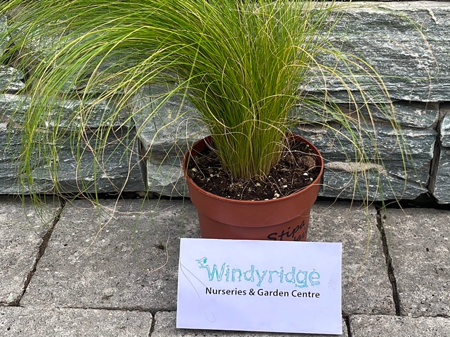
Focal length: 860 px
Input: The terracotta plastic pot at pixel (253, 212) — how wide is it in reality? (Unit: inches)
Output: 4.1 inches.
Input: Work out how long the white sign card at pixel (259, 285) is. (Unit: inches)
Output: 5.7 inches.
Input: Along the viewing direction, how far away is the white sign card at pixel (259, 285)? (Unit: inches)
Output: 30.5 inches.
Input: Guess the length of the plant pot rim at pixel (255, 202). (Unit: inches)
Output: 4.9 inches.
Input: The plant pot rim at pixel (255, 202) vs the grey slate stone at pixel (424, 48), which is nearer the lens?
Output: The plant pot rim.
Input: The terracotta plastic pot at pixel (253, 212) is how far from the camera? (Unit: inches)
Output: 30.1 inches.
